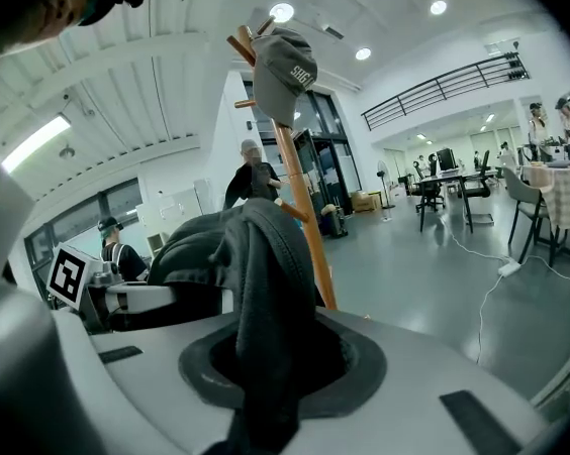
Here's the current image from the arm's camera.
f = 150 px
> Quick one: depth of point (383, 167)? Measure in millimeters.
The camera is 3902 millimeters from point (383, 167).
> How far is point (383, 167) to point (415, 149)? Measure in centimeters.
That's roughly 223.6 centimeters.
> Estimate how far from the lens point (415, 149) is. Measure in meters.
The camera is 4.261 meters from point (415, 149).
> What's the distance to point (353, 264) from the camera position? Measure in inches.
Depth: 68.9 inches.
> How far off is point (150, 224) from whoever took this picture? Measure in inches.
69.5 inches, roughly.
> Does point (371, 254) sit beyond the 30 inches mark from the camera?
Yes.
